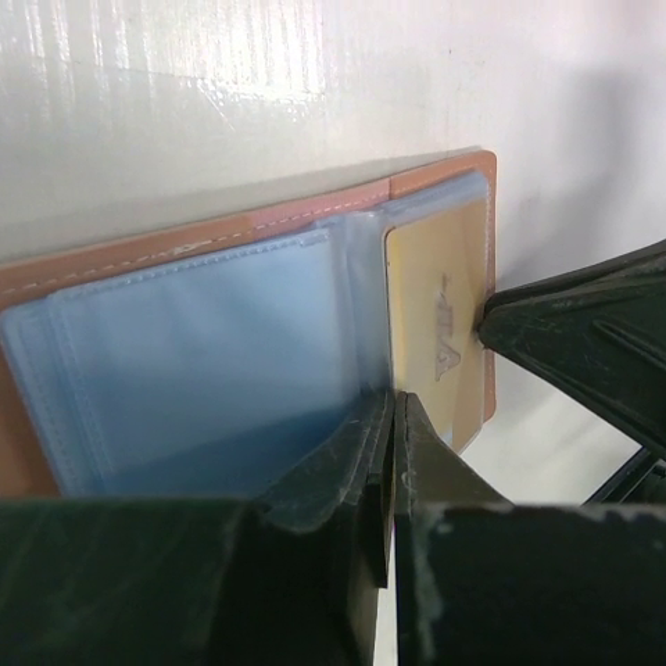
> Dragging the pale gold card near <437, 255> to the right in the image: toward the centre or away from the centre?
away from the centre
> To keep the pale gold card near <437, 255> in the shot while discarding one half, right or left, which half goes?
left
